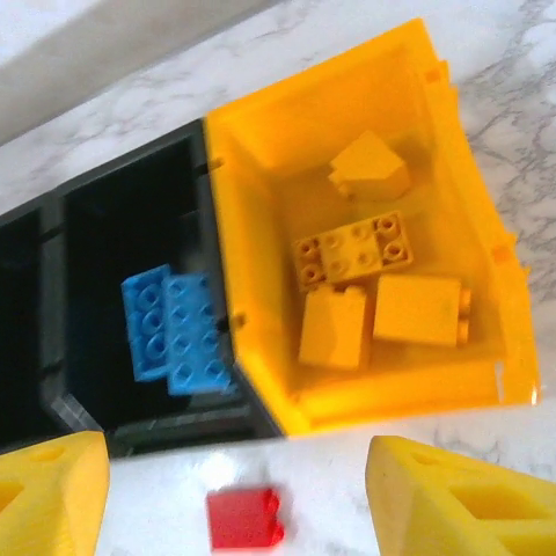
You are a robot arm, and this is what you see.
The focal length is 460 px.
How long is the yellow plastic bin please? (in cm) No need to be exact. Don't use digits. Eighteen centimetres
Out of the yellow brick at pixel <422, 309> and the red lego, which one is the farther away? The red lego
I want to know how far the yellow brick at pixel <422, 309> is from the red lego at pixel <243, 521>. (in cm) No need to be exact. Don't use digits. Sixteen centimetres
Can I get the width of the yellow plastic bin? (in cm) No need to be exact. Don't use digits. Twelve centimetres
